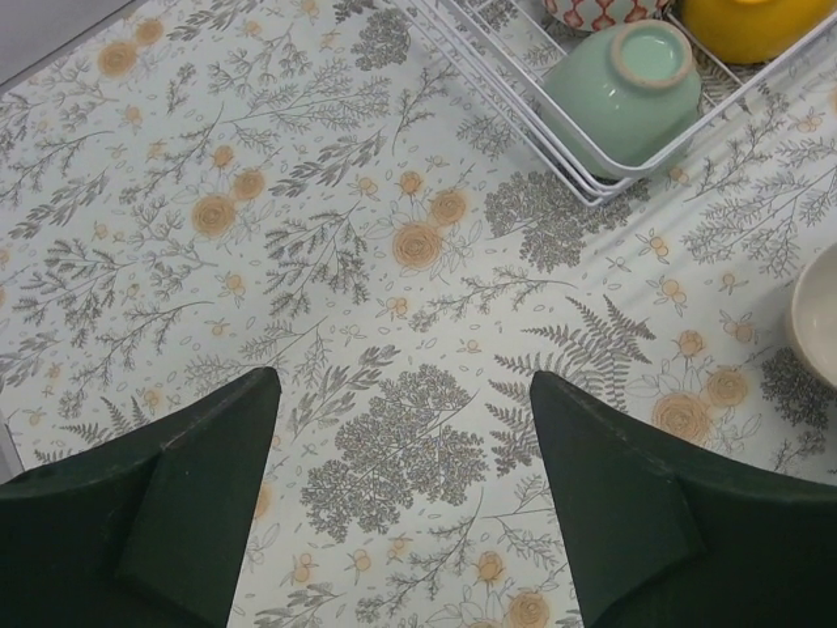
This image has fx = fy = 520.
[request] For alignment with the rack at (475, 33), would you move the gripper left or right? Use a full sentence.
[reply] With respect to the fingers, the rack is located on the right.
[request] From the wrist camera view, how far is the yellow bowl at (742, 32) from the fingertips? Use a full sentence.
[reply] The separation between the fingertips and the yellow bowl at (742, 32) measures 15.9 in.
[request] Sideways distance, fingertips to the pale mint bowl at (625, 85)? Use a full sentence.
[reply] I need to move sideways to line up with the pale mint bowl at (625, 85), and the move is 5.7 in right.
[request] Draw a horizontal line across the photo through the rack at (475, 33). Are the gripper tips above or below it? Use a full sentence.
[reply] In the photo, the gripper tips are below the rack at (475, 33).
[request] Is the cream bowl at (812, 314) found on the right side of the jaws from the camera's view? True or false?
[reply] True.
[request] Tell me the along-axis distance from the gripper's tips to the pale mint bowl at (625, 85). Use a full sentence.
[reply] The remaining forward travel before the fingers are even with the pale mint bowl at (625, 85) is 10.0 in.
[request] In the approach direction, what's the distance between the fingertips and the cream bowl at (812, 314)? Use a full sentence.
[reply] Counting only the direction the gripper points, the cream bowl at (812, 314) is ahead of the jaw tips by 5.8 in.
